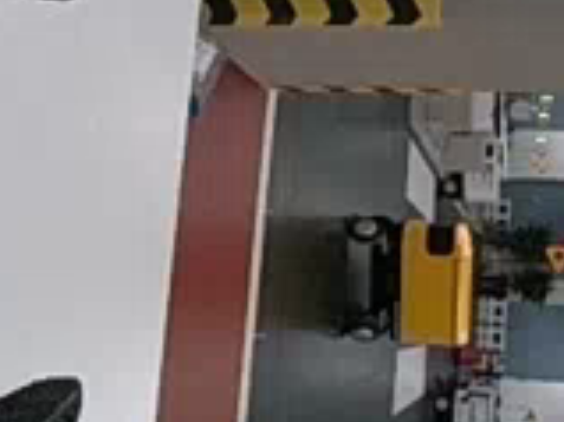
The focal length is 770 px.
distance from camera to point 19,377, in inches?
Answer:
17.8 in
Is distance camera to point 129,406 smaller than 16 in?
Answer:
No
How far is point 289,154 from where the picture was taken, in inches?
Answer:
140.9 in
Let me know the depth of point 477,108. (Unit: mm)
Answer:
7631 mm
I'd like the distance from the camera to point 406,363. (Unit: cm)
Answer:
717.4 cm
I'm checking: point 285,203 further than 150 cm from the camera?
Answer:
Yes
